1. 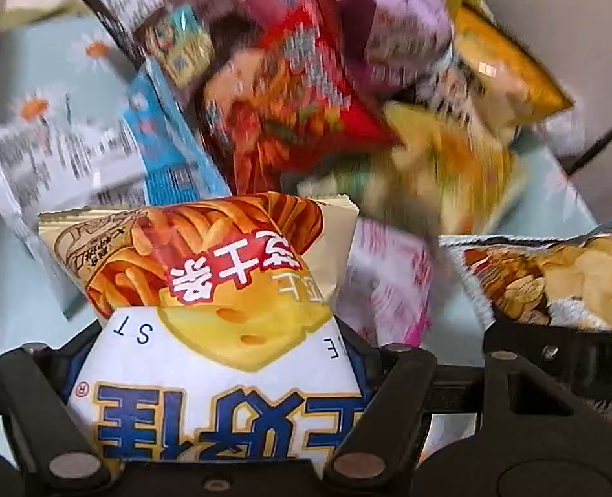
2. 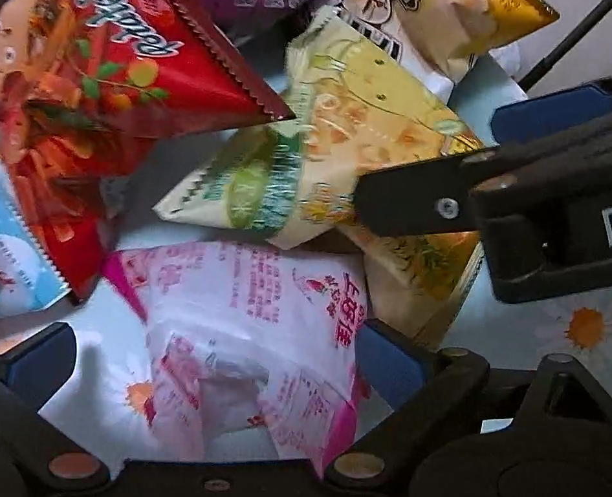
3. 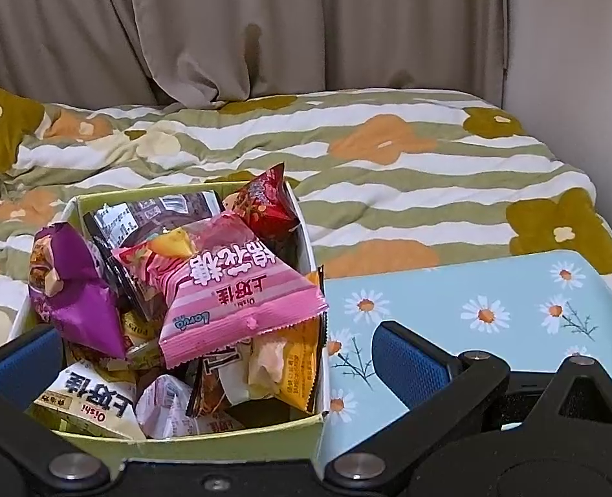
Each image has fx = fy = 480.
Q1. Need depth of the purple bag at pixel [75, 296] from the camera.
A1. about 12.9 inches

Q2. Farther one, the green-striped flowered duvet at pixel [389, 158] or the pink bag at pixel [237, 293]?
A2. the green-striped flowered duvet

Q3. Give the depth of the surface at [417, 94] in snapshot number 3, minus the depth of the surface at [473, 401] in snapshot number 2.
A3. 54.0 inches

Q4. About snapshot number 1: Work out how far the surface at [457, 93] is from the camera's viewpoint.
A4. about 11.6 inches

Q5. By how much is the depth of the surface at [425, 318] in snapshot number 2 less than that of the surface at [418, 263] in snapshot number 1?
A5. 4.0 inches

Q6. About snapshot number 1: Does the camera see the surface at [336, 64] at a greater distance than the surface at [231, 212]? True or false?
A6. true

